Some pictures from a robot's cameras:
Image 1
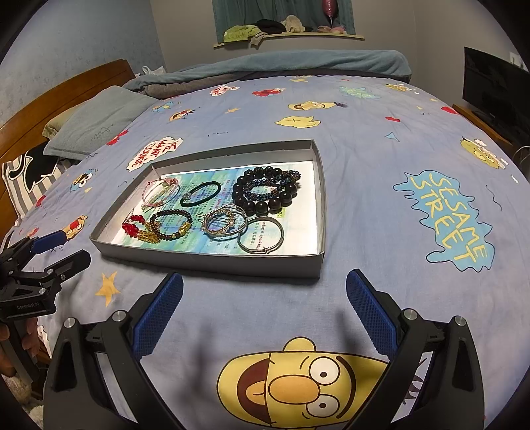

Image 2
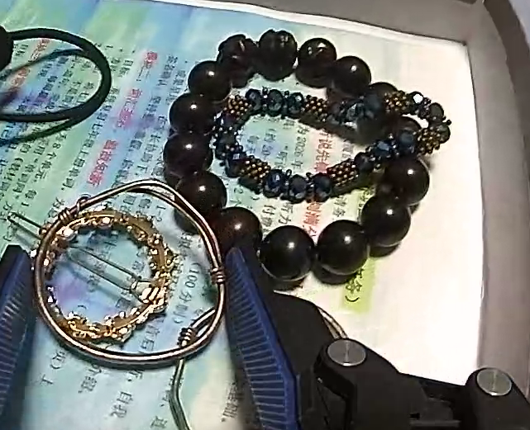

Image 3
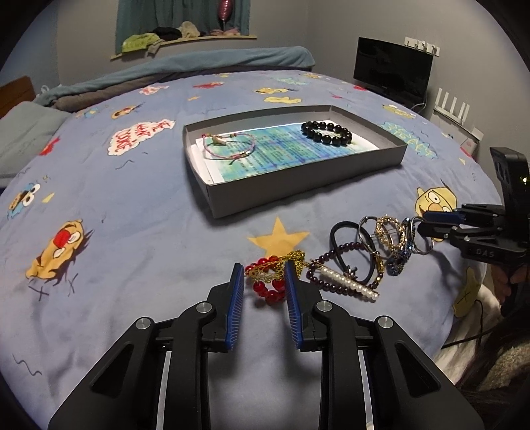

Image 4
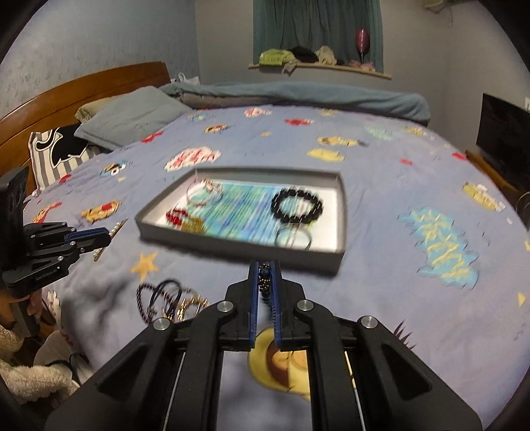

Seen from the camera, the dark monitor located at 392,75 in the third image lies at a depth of 105 cm.
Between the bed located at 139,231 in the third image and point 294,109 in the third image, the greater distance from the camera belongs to point 294,109 in the third image.
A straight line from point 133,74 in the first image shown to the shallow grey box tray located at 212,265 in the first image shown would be 206 cm long.
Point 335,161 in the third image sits 19 cm from the camera.
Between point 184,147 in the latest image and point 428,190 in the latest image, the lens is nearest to point 428,190 in the latest image.
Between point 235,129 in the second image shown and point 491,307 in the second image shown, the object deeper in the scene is point 235,129 in the second image shown.
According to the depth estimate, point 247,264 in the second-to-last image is 16 cm from the camera.
